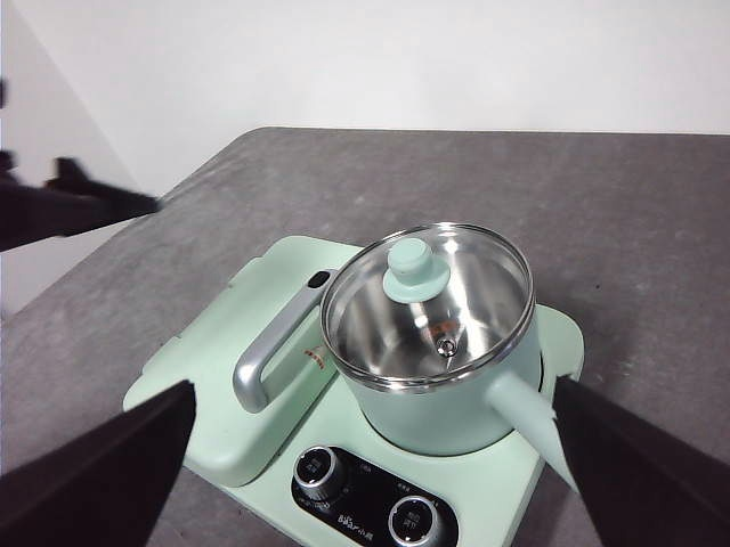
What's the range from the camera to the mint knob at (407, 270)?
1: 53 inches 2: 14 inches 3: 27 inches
2
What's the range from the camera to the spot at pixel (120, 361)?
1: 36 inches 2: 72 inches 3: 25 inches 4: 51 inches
3
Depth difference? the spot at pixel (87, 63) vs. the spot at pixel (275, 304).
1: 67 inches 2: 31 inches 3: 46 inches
2
